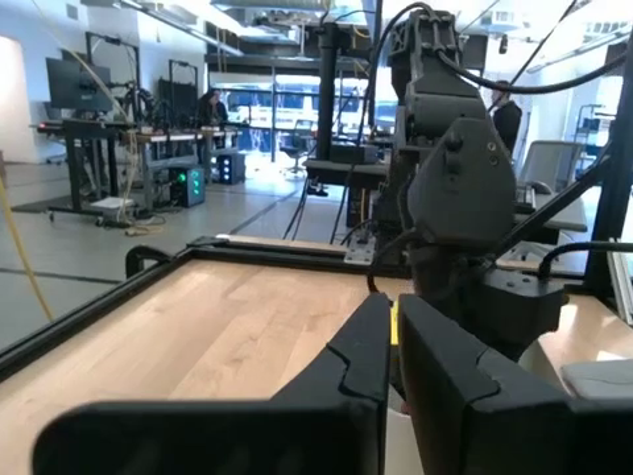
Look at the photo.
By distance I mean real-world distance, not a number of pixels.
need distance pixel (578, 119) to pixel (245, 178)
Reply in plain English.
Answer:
The real-world distance between pixel (578, 119) and pixel (245, 178) is approximately 3.74m.
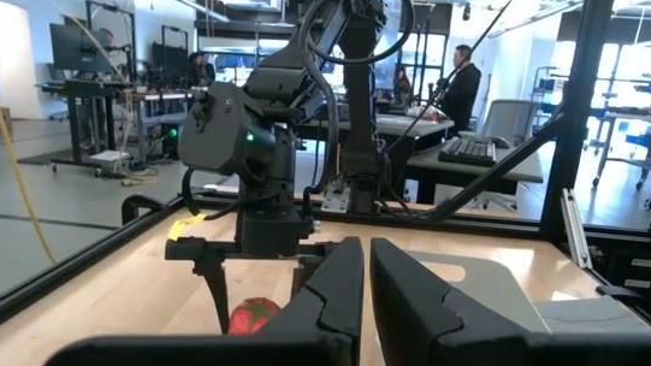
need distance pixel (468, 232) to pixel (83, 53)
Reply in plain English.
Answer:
The real-world distance between pixel (468, 232) and pixel (83, 53) is approximately 4.23m.
